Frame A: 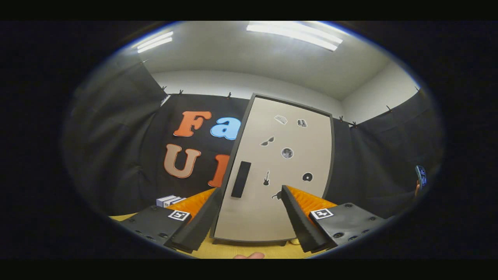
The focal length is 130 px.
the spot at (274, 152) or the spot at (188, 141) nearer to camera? The closer one is the spot at (274, 152).
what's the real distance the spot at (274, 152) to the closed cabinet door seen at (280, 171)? roughly 7.7 centimeters
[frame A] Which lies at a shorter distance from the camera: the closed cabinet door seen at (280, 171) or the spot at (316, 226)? The spot at (316, 226) is closest.
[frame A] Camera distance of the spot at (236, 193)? Looks like 39.3 centimeters.
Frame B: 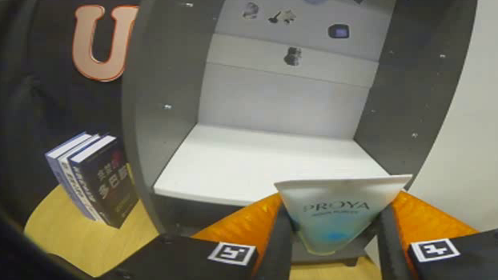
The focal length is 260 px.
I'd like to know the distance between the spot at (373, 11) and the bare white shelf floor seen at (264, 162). 45.6 centimeters or so.
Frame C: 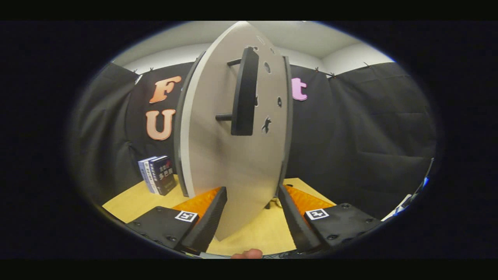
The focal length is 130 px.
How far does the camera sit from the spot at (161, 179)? Roughly 53.6 centimeters from the viewpoint.
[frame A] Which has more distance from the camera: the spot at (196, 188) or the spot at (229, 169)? The spot at (196, 188) is further away.
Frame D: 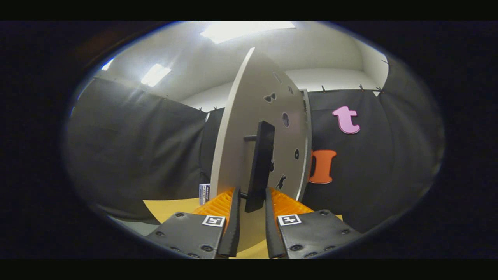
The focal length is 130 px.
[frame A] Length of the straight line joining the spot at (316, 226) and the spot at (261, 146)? They're about 39.3 centimeters apart.
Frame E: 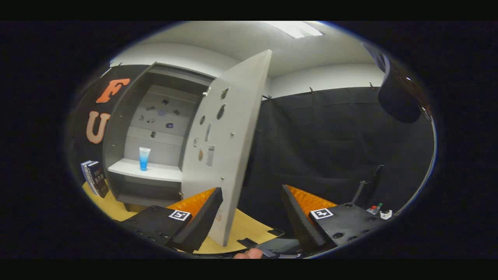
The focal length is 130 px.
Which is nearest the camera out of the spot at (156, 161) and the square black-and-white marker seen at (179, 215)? The square black-and-white marker seen at (179, 215), by the look of it.
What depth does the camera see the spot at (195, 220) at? It's about 7.0 centimeters away.
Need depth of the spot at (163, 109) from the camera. Its depth is about 63.6 centimeters.
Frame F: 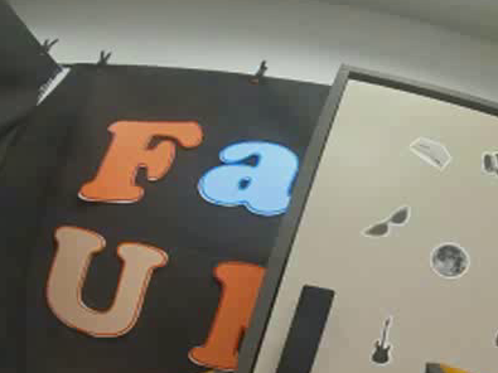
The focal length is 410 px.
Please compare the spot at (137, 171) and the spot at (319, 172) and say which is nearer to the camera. The spot at (319, 172) is closer.
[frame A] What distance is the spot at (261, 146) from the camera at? Around 45.2 centimeters.
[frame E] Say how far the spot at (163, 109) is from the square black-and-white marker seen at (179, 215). Looks like 82.6 centimeters.
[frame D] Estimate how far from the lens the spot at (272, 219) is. Depth: 7.3 centimeters.
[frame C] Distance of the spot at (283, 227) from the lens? It's about 34.7 centimeters away.
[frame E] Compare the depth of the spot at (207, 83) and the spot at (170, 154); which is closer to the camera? It's the spot at (207, 83).
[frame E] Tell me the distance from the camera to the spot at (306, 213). Looks like 7.8 centimeters.
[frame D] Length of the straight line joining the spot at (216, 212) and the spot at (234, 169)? Just about 6.0 centimeters.
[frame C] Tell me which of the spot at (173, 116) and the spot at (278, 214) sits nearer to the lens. The spot at (278, 214) is the nearer one.
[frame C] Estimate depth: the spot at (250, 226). I'd estimate 37.2 centimeters.
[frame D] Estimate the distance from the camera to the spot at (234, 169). Its depth is about 13.7 centimeters.
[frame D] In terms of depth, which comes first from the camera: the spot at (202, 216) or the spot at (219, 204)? The spot at (202, 216) is nearer the lens.
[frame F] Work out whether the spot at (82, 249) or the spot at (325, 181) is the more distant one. The spot at (82, 249) lies farther out.
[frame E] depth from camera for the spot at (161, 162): 65.1 centimeters from the camera.
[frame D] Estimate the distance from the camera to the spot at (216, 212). I'd say 8.5 centimeters.
